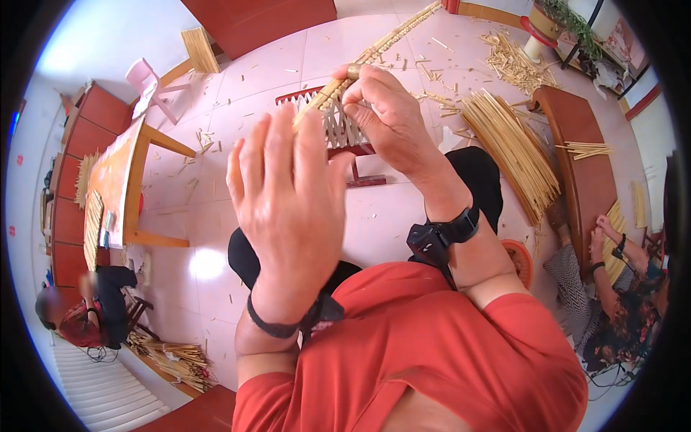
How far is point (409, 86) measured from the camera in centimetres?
89.4

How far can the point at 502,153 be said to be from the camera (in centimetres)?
71.8

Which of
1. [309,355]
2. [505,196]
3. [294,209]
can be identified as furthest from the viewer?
[505,196]

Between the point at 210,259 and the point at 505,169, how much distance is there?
1455 millimetres

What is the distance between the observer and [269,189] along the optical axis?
140 mm

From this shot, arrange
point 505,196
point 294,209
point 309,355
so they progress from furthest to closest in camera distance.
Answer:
point 505,196
point 309,355
point 294,209

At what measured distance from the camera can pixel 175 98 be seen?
1.204 m

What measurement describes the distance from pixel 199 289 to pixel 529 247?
155.6cm

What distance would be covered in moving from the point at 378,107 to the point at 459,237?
0.181 meters

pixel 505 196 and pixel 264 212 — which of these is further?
pixel 505 196

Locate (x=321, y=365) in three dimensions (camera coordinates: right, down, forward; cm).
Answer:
(-2.8, 19.0, 21.3)

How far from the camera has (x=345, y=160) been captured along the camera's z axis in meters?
0.185

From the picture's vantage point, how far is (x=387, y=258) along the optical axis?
0.800 m

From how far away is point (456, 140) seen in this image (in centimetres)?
80.7

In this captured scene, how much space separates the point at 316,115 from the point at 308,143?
0.027 m

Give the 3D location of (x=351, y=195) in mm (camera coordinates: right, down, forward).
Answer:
(25, -39, 813)

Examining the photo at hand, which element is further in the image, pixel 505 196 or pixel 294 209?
pixel 505 196

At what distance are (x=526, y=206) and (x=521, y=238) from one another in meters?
0.137

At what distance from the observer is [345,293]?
1.284 feet

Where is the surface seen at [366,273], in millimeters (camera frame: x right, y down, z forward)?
(44, 135, 433)

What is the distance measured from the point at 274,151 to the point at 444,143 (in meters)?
0.837

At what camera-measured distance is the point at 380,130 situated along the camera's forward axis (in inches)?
8.03
